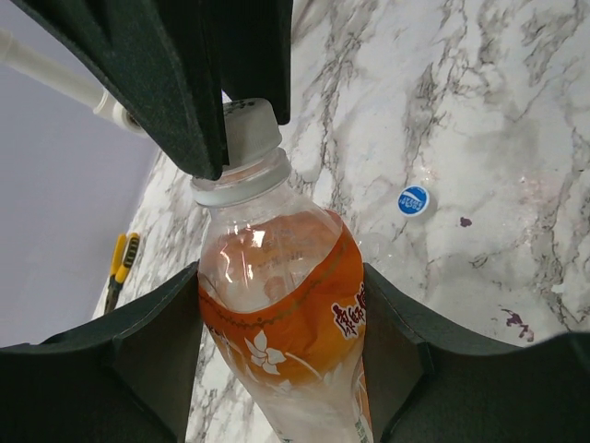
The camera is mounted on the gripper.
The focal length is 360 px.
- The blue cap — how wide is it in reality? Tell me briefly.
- Around 26 millimetres across.
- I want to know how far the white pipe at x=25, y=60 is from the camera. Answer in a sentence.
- Its depth is about 340 millimetres.
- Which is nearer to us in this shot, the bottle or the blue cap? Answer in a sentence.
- That would be the bottle.
